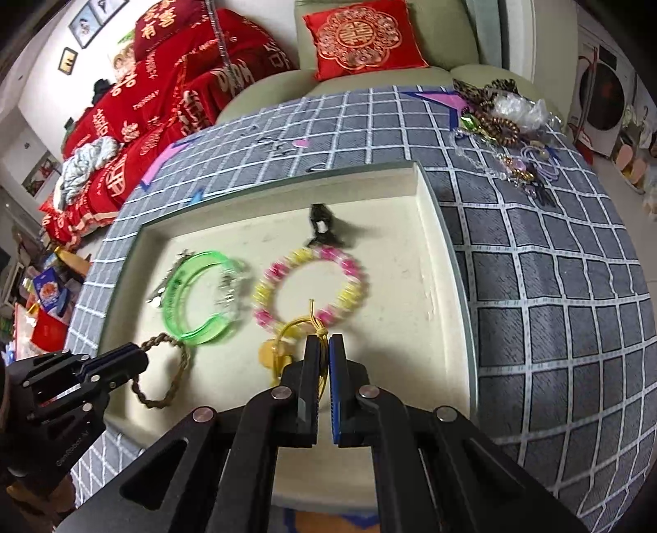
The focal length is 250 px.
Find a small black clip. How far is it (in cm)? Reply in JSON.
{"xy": [322, 219], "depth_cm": 17.0}
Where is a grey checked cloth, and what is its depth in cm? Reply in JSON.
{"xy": [534, 260], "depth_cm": 13.4}
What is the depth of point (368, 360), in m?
0.140
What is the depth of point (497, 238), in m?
0.153
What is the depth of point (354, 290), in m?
0.160
